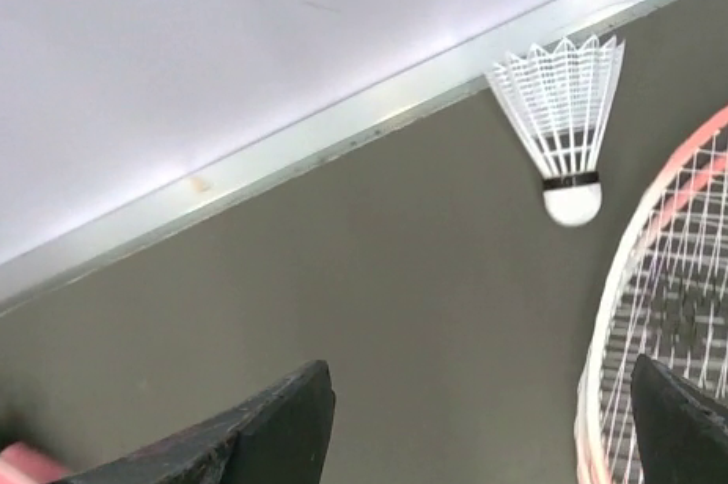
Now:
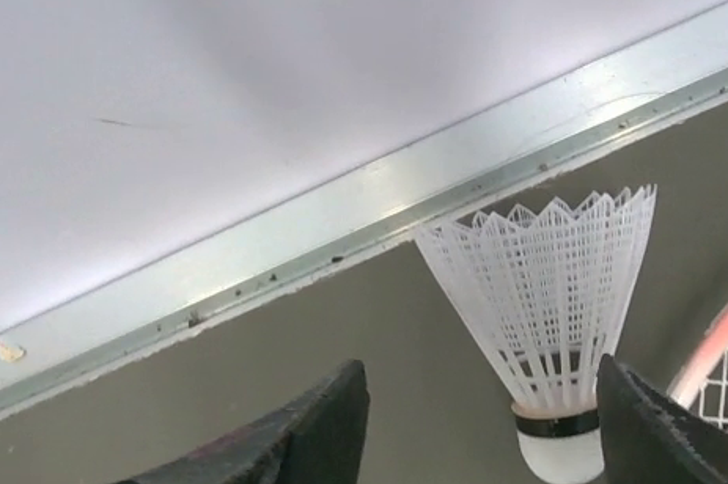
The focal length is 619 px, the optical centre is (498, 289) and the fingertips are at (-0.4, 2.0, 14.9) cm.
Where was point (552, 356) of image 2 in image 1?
[564, 136]
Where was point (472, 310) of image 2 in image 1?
[518, 111]
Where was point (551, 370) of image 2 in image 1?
[564, 145]
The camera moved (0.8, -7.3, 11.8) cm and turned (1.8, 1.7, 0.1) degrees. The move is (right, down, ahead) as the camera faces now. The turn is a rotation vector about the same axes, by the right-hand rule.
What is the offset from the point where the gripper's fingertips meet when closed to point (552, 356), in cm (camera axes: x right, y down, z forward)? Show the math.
Same point in image 1: (564, 136)
Lens distortion: small
Corrected for the turn = (564, 136) rotated by (-1.8, -1.7, -0.1) degrees = (545, 157)
Parallax in y = 157 − 356 = -199 px
Pixels from centre = 157 − 289 = -132 px
Depth = (focal length × move down − pixels from centre × move ahead) / parallax = (619 × (-7.3) − (-132) × 11.8) / (-199) = (-4518.7 − (-1557.6)) / (-199) = -2961.1 / (-199) = 14.9 cm
Right of the camera = (x − centre x) × depth / focal length = (552 − 498) × 14.9 / 619 = 1.3 cm
Down from the camera = (y − centre y) × depth / focal length = (356 − 289) × 14.9 / 619 = 1.6 cm
Offset = (right, down, depth) − fingertips = (1.3, 1.6, 14.9) − (-0.4, 2.0, 14.9) = (1.7, -0.4, 0.0) cm
Would closing now pinch that exact spot? yes
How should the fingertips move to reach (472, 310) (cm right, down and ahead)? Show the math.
Same point in image 1: (518, 111)
Lens distortion: small
Corrected for the turn = (518, 111) rotated by (-1.8, -1.7, -0.1) degrees = (499, 132)
Parallax in y = 132 − 310 = -178 px
Pixels from centre = 132 − 289 = -157 px
Depth = (focal length × move down − pixels from centre × move ahead) / parallax = (619 × (-7.3) − (-157) × 11.8) / (-178) = (-4518.7 − (-1852.6)) / (-178) = -2666.1 / (-178) = 15.0 cm
Right of the camera = (x − centre x) × depth / focal length = (472 − 498) × 15.0 / 619 = -0.6 cm
Down from the camera = (y − centre y) × depth / focal length = (310 − 289) × 15.0 / 619 = 0.5 cm
Offset = (right, down, depth) − fingertips = (-0.6, 0.5, 15.0) − (-0.4, 2.0, 14.9) = (-0.2, -1.5, 0.1) cm
Would closing now pinch that exact spot? maybe
